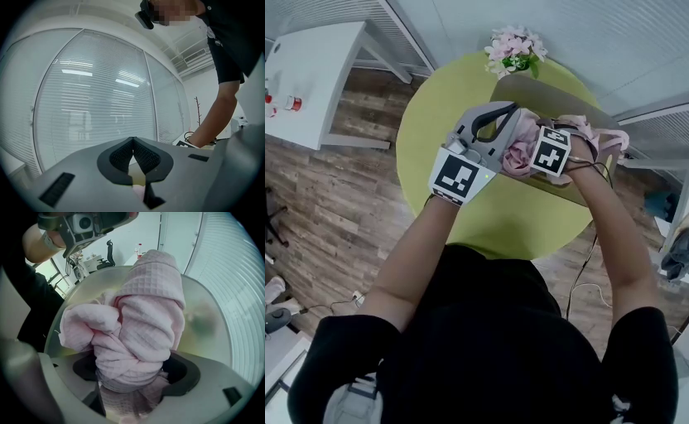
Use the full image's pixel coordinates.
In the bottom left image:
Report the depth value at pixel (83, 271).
about 156.2 cm
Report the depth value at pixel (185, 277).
about 39.1 cm
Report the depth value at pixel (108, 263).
about 147.8 cm
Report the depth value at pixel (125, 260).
about 183.9 cm
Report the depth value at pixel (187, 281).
about 38.2 cm
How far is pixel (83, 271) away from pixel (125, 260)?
about 156.9 cm
